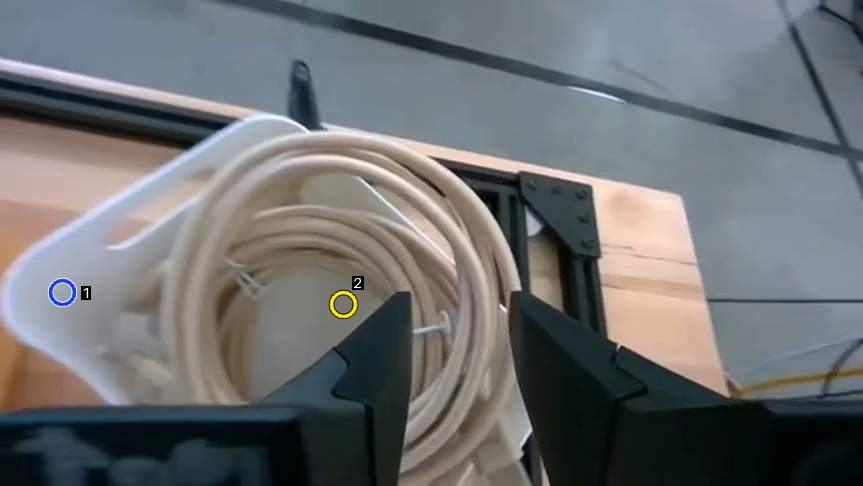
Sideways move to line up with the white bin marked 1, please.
Left by 15.8 cm
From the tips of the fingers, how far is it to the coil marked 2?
10.4 cm
